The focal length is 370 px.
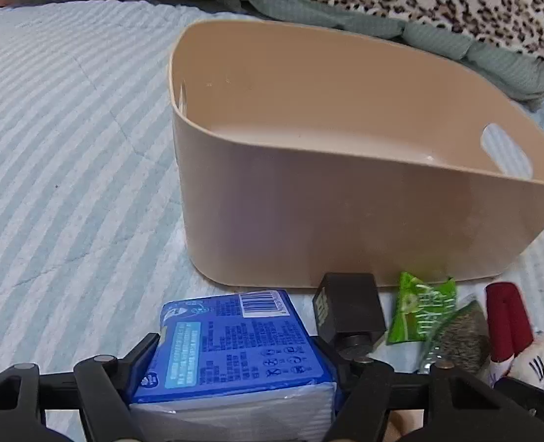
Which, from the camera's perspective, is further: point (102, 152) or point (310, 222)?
point (102, 152)

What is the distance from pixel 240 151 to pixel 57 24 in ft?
1.897

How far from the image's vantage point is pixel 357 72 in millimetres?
323

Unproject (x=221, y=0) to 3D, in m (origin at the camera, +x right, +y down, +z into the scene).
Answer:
(-0.085, -0.423, 0.609)

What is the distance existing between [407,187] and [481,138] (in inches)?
9.14

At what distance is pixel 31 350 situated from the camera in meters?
0.167

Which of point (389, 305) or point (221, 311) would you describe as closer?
point (221, 311)

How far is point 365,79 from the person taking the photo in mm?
329

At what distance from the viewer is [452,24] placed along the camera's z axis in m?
0.542

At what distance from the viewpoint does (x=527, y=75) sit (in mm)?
571

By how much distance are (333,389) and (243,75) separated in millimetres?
278

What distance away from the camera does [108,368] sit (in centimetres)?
8.8

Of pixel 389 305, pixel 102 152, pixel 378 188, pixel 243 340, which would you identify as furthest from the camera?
pixel 102 152

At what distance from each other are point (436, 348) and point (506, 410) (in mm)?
150

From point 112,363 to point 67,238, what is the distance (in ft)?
0.538

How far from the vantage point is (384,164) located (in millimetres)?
151

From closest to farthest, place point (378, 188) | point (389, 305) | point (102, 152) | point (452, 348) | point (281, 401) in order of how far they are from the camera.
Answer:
1. point (281, 401)
2. point (378, 188)
3. point (452, 348)
4. point (389, 305)
5. point (102, 152)

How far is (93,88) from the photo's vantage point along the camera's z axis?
34.9 centimetres

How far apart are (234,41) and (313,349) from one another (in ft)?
0.860

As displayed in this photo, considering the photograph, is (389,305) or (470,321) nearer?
(470,321)

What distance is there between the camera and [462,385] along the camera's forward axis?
0.271ft

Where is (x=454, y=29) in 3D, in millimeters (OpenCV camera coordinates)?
(337, -352, 545)

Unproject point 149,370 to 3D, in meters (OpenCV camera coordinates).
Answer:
(-0.036, 0.045, 0.100)
